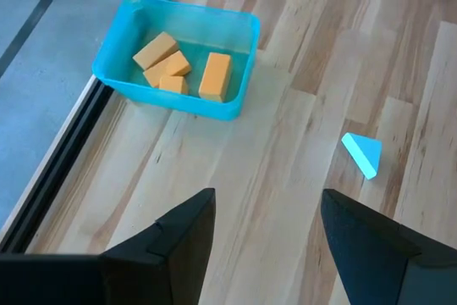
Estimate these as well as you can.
TCP approach offset of the teal bin at 209,30: 32.2 cm.
Camera frame vertical offset sign from the gripper's centerline for the teal bin at 209,30: Up.
the teal bin at 209,30 left/right from fingers: Left 6.6 cm.
